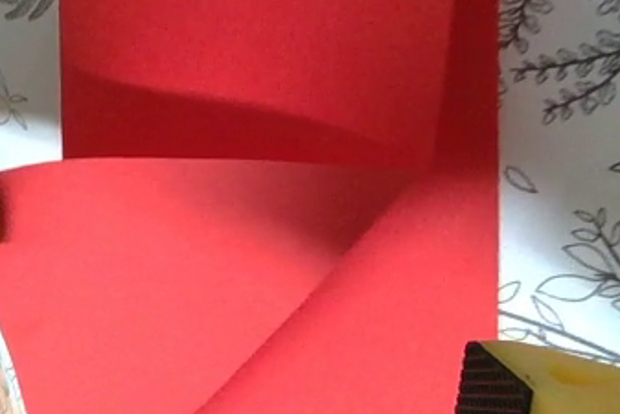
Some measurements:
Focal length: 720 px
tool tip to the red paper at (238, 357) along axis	1.5 inches
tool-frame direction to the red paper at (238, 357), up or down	down
